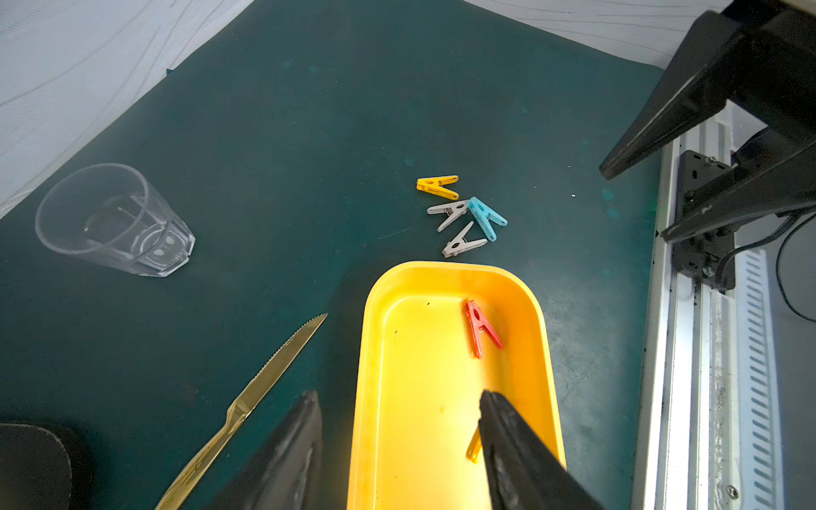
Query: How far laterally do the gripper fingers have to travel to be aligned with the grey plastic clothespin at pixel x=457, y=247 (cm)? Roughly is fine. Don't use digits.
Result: right: six centimetres
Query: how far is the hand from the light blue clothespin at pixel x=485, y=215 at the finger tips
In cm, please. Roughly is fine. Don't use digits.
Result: twenty-nine centimetres
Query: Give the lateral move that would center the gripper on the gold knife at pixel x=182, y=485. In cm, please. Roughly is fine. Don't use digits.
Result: left: nineteen centimetres
